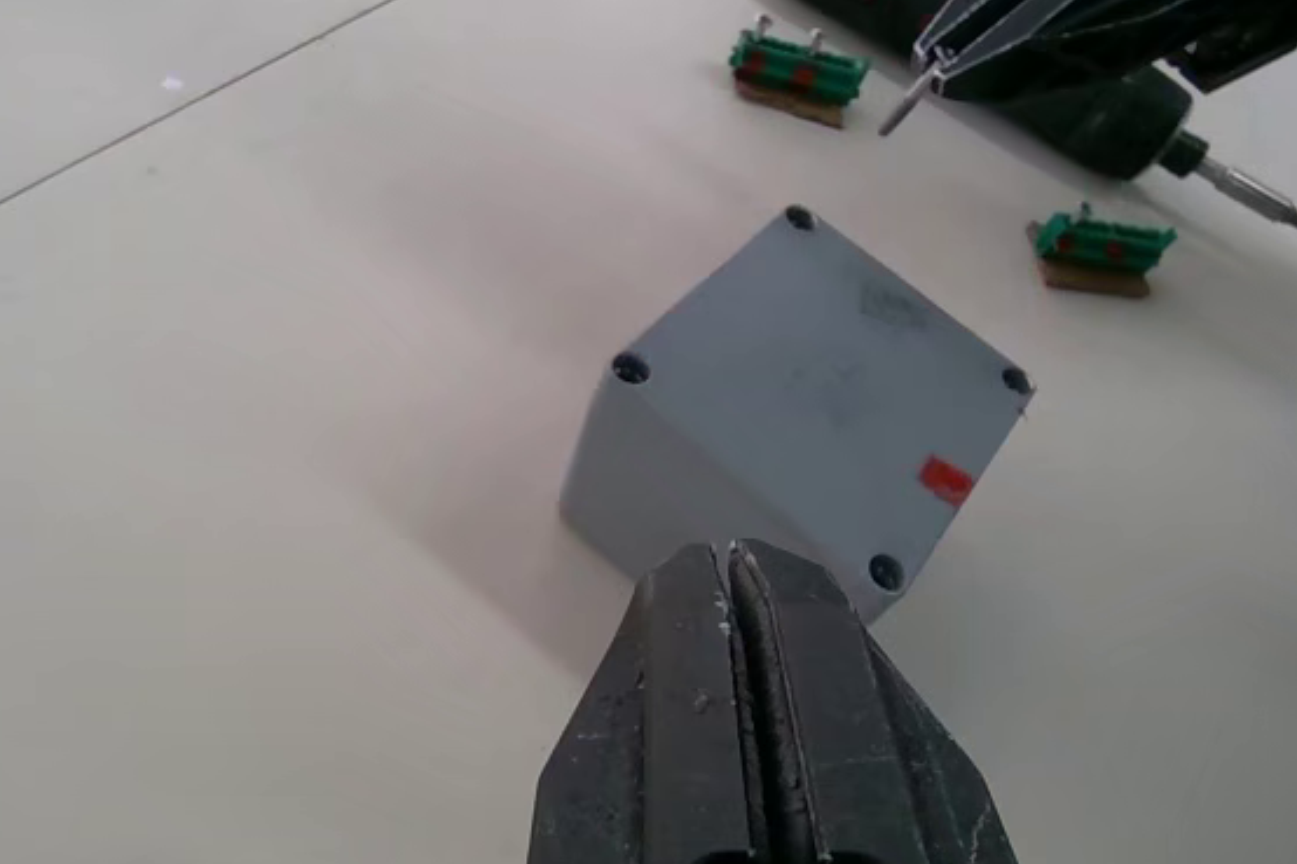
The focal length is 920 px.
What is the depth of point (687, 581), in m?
0.081
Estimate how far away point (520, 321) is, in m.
0.251
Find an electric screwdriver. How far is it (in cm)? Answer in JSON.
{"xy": [1120, 127], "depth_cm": 34.0}
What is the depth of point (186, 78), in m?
0.266
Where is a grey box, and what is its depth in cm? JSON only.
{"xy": [808, 408], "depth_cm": 18.7}
